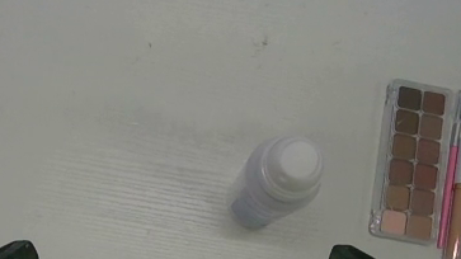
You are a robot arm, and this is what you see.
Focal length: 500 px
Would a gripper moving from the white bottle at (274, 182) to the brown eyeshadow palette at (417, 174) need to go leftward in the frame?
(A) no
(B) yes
(A) no
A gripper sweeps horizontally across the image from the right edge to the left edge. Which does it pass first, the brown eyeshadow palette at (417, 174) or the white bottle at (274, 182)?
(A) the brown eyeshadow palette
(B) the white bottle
(A) the brown eyeshadow palette
